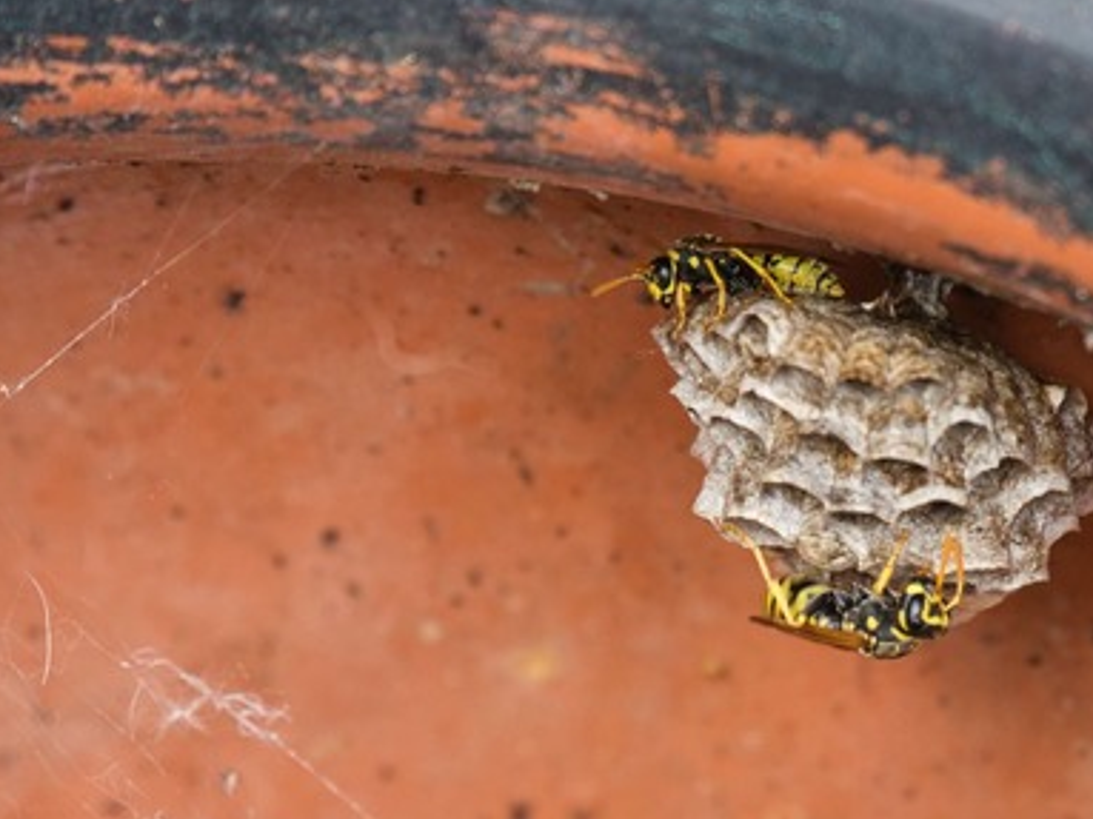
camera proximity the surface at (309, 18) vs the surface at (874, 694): The surface at (309, 18).
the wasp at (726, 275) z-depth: 19.7 cm.
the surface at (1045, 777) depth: 22.2 cm.
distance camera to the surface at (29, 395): 21.2 cm.
